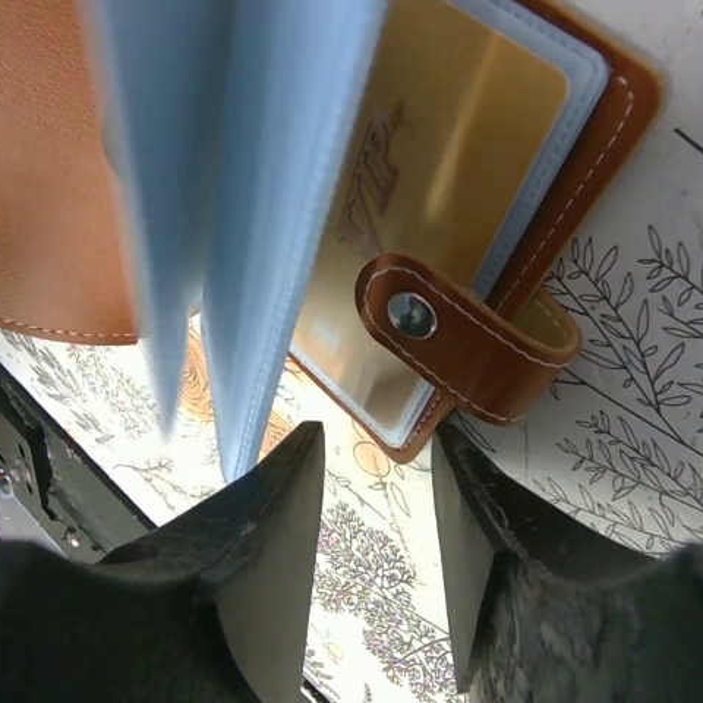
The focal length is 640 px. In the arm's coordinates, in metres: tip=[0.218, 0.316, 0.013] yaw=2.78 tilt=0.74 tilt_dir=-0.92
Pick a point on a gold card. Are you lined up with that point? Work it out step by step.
Gold card: at (465, 98)
Spot straight below the gripper: (383, 433)
Gap right in the picture ~ 0.018 m
Gap up in the picture ~ 0.075 m
Picture right, in the arm's axes = (cos(yaw), sin(yaw)) = (cos(2.78), sin(2.78)) = (-0.935, 0.354)
Picture up, in the arm's axes = (-sin(yaw), cos(yaw)) = (-0.354, -0.935)
Move = gap right * picture right + gap up * picture up = 0.018 * (-0.935, 0.354) + 0.075 * (-0.354, -0.935) = (-0.043, -0.064) m
Target = tip + move = (0.218, 0.316) + (-0.043, -0.064) = (0.175, 0.252) m
Length of the move = sqrt((-0.043)**2 + (-0.064)**2) = 0.077 m
Lined up (within 0.02 m)? 0.077 >= 0.02, so no
